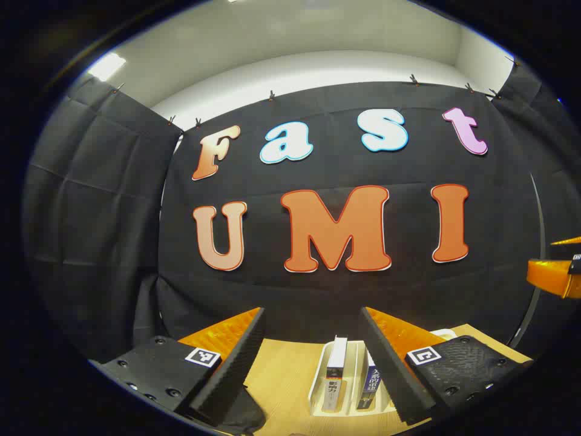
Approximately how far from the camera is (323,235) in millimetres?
660

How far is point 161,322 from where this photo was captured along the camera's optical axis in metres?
0.88

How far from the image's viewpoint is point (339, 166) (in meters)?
0.67

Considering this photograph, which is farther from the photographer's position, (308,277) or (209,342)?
(308,277)

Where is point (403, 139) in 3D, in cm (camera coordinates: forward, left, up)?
(59.9, -43.1, 35.2)

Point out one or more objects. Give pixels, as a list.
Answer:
- white bookshelf rack (318, 400)
- schoolbag (243, 418)
- wooden table (285, 375)

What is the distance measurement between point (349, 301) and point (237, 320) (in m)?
0.62

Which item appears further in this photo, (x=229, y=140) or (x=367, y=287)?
(x=229, y=140)

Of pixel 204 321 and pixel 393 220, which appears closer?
pixel 393 220

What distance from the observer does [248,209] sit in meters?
0.78

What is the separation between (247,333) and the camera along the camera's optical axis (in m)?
0.10

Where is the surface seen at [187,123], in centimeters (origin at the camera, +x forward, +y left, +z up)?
(115.5, 80.3, 81.2)

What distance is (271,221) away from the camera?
73.1cm

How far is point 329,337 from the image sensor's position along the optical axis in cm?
64.1

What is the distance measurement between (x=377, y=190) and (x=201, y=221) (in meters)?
0.80

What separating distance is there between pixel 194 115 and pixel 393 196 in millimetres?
1431

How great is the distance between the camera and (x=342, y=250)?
0.64 m

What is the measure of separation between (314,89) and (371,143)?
18.25 inches
